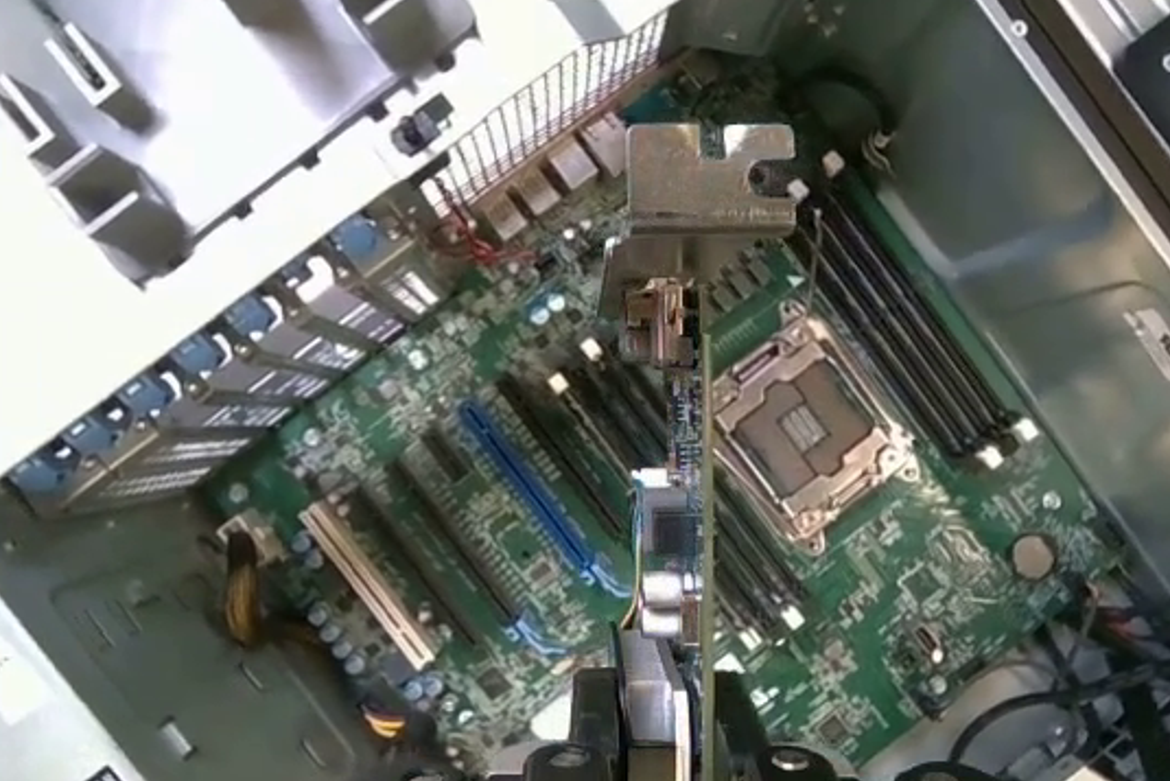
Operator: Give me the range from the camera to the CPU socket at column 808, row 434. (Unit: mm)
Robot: 392 millimeters
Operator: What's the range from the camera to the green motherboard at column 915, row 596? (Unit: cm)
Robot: 39.7 centimeters
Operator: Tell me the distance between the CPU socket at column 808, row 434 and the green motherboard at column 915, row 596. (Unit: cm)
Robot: 9.0 centimeters
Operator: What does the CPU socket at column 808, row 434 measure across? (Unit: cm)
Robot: 7.4 centimeters
